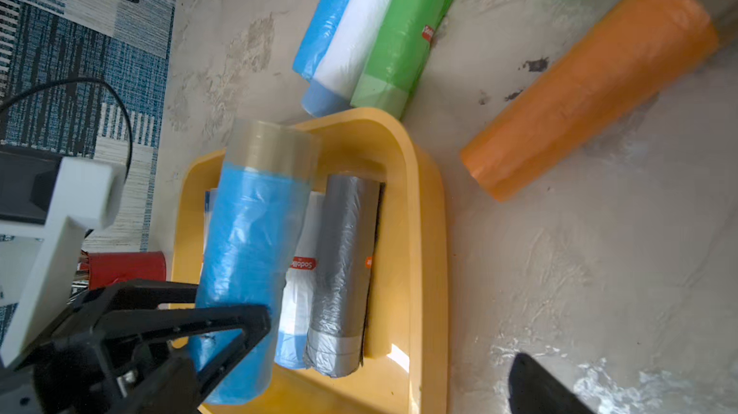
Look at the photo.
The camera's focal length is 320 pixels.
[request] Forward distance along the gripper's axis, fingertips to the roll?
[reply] approx. 88 mm
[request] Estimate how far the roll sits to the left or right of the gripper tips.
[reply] 58 mm to the left
